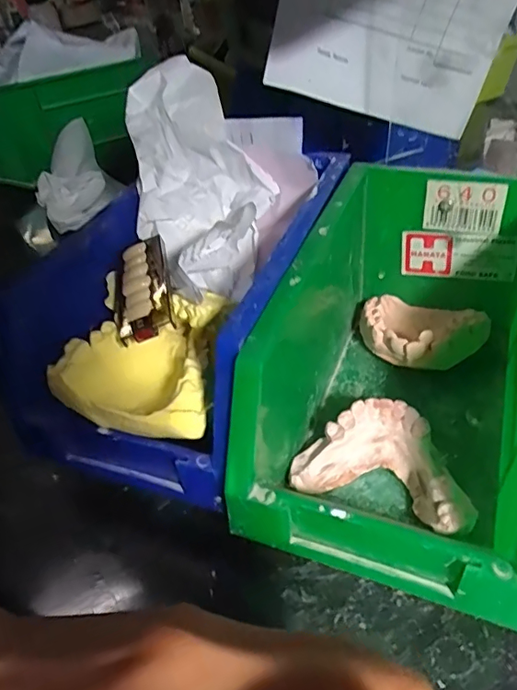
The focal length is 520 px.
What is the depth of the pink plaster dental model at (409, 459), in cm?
20.9
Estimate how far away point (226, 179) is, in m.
0.21
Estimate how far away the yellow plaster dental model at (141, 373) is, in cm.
20.8
